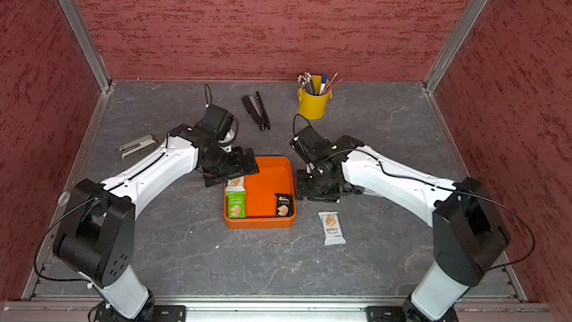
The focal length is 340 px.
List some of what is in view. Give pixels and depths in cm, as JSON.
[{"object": "green cookie pack bottom", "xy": [236, 200], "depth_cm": 91.2}, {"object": "white cookie pack bottom", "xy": [334, 234], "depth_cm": 87.6}, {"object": "pens in cup", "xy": [320, 84], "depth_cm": 109.6}, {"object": "yellow pen cup", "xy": [312, 107], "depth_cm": 111.3}]
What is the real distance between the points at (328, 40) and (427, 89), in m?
0.442
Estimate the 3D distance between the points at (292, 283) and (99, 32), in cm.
94.9
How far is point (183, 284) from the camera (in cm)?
81.1
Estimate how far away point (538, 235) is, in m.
0.802
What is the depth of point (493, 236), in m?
0.485
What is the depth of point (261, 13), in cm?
104.4
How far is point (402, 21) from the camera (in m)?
1.076
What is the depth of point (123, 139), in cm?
107.2
